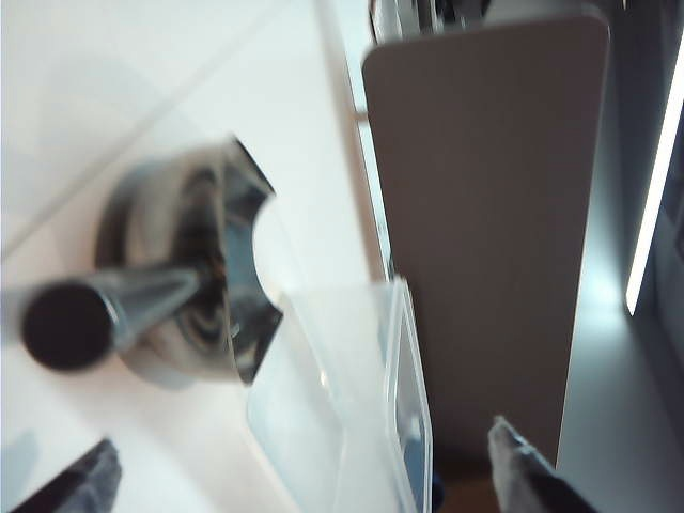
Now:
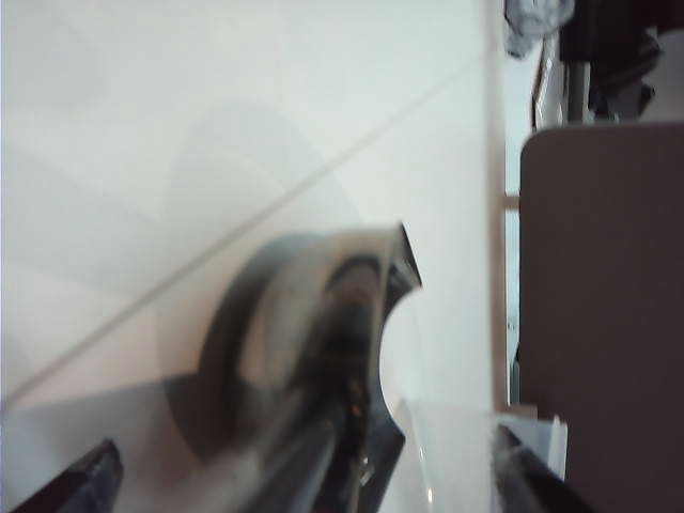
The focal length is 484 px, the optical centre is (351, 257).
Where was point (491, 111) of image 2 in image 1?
[326, 32]
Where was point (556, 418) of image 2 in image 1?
[427, 297]
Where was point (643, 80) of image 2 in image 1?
out of view
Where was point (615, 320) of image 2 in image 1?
[458, 205]
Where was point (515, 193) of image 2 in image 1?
[364, 108]
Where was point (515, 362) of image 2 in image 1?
[389, 258]
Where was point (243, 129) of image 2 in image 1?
[87, 77]
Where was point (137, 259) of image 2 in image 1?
[26, 188]
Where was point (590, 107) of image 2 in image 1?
[438, 13]
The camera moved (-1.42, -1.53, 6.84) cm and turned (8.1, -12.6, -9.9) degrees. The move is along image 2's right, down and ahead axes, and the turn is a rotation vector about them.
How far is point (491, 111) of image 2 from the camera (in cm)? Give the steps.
Same point in image 1: (326, 32)
Lens distortion: small
Corrected for the turn = (326, 32) rotated by (-8.1, 12.6, 9.9) degrees = (464, 115)
Shift in x = 464 − 491 = -27 px
Pixels from centre = 464 − 351 = 113 px
Depth = (focal length × move right − pixels from centre × move ahead) / shift = (484 × (-1.42) − 113 × 6.84) / (-27) = (-687.28 − 772.92) / (-27) = -1460.2 / (-27) = 54.1 cm
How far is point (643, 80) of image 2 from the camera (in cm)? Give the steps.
Same point in image 1: out of view, so can't triangulate
Depth ≈ 335.7 cm
